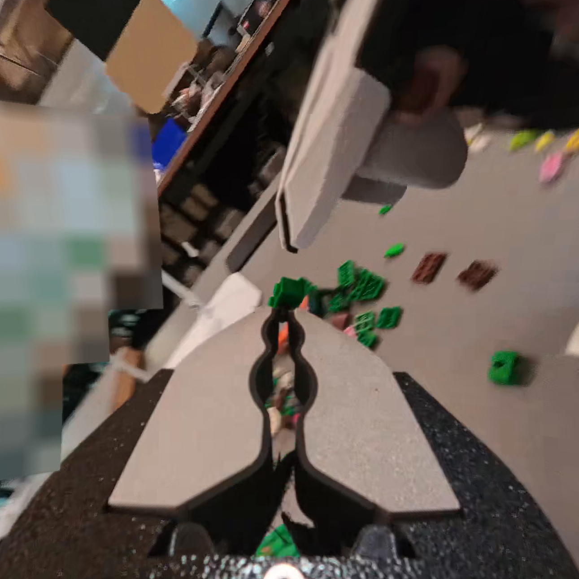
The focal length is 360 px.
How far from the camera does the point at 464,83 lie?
12.8 centimetres

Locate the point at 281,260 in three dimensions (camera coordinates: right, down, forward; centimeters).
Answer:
(-1.2, -3.1, 47.7)

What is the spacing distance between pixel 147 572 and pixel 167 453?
2.5cm

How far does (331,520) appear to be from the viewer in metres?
0.066

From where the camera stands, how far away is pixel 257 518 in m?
0.223

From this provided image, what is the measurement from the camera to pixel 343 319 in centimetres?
29.8

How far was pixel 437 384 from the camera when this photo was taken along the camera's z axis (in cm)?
20.6

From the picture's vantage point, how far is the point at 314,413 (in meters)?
0.080

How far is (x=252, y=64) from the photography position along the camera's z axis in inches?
66.47

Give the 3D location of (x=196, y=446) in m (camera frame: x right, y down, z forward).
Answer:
(-0.019, 0.033, 0.070)

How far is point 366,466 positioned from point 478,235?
22.6 centimetres

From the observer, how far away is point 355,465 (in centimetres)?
6.7

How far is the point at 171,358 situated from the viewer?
0.586 metres

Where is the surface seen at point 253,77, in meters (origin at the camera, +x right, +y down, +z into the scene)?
(-0.157, -0.866, 1.667)

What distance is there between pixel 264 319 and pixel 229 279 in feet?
1.558
